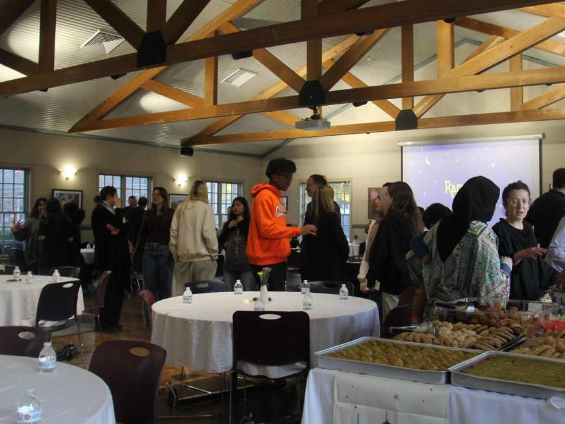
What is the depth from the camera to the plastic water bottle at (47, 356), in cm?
223.8
